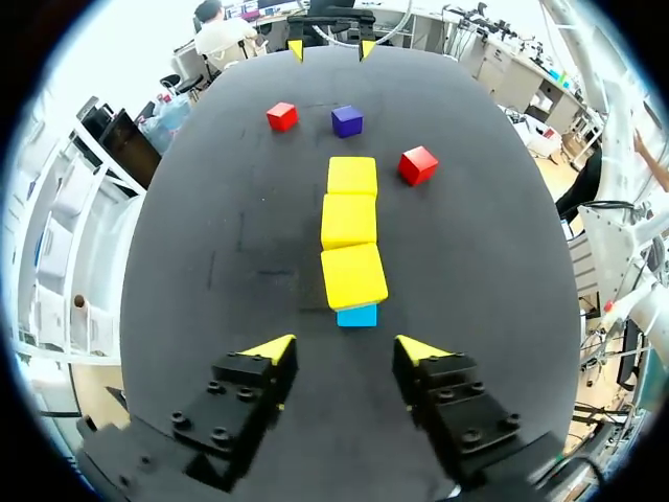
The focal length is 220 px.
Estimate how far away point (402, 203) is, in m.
0.232
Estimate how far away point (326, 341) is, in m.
0.188
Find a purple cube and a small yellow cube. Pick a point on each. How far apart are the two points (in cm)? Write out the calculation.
Purple cube: pixel (347, 119), depth ≈ 23.8 cm
Small yellow cube: pixel (349, 214), depth ≈ 12.6 cm
Gap across the image ≈ 14.7 cm
Depth gap = 23.8 − 12.6 = 11.2 cm
Distance = √(gap across the image² + depth gap²) = √(14.7² + 11.2²) = 18.5 cm
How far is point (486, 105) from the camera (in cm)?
31.3
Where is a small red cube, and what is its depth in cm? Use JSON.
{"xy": [416, 167], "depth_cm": 21.5}
